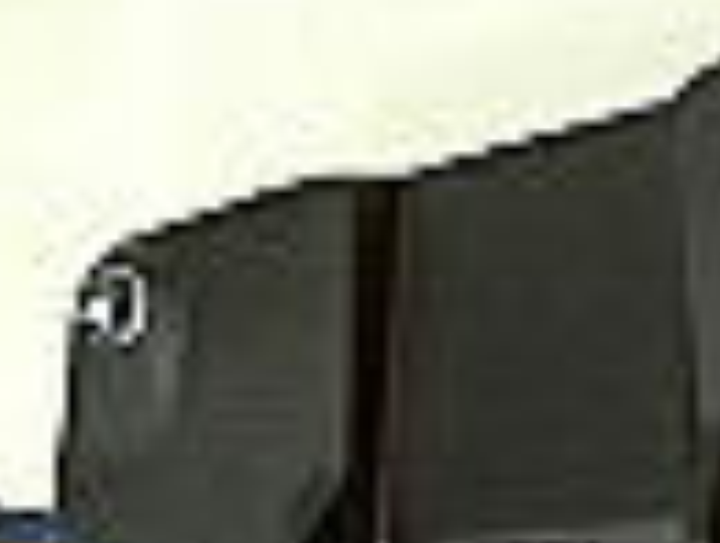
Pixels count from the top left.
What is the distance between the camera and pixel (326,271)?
Roughly 581 millimeters.
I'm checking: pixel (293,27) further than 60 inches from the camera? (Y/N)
N
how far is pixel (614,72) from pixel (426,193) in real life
Somewhere around 282 millimeters.
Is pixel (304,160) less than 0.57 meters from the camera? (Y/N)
N
